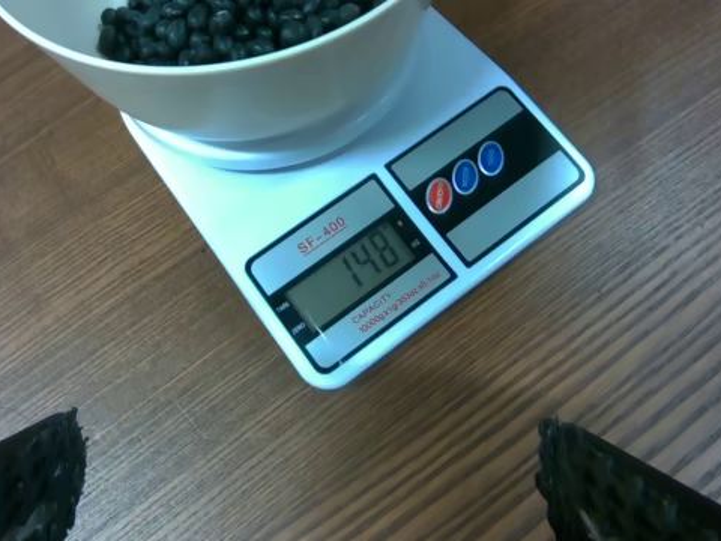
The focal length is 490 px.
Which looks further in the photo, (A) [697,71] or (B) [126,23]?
(A) [697,71]

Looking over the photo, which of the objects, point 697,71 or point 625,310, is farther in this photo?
point 697,71

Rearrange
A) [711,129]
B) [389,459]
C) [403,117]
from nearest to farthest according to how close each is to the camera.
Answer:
[389,459] → [403,117] → [711,129]

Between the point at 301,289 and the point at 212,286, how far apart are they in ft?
0.158

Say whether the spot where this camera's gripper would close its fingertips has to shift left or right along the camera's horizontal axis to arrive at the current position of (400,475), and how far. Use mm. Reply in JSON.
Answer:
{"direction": "right", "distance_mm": 23}

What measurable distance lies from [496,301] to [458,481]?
7.5cm

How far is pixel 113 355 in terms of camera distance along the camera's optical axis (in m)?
0.205

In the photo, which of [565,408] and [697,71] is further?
[697,71]

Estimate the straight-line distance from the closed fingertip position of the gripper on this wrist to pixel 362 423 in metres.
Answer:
0.107

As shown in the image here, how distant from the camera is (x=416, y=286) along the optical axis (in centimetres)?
19.8

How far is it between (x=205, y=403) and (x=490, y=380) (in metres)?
0.119

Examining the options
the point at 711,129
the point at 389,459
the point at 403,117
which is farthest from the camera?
the point at 711,129

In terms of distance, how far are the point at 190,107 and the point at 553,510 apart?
0.141 metres

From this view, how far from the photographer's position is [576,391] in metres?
0.203

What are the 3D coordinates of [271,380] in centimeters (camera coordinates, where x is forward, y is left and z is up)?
(20.3, 3.8, -4.6)

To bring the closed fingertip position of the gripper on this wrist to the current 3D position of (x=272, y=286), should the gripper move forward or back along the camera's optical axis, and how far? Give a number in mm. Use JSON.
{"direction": "forward", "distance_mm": 98}

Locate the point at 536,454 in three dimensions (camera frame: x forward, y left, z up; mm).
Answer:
(196, -69, -72)

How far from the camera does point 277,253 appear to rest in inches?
7.74

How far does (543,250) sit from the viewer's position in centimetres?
22.2

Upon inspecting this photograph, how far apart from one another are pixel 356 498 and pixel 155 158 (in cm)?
16.6

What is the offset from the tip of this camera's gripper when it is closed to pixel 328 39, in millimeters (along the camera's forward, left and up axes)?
(35, 1, 95)

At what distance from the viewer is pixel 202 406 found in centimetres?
19.9

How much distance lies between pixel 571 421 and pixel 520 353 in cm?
3.2

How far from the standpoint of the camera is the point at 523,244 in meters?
0.206

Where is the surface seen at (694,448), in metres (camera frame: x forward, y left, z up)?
(0.197, -0.129, -0.069)

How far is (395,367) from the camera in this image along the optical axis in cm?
20.5

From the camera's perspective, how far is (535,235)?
20.7 cm
